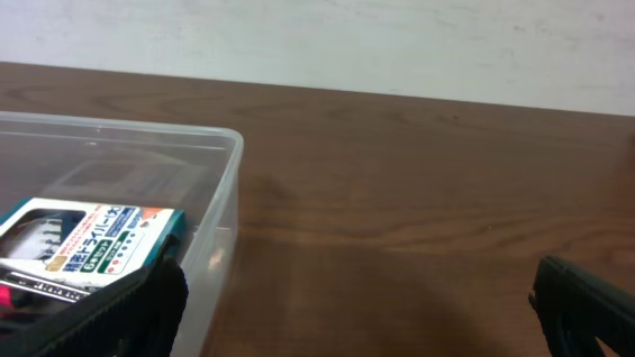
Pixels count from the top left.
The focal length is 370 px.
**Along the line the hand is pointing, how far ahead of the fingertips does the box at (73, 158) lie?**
Approx. 0.191 metres

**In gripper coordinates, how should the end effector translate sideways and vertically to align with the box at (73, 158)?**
Left: 0.231 metres, down: 0.055 metres

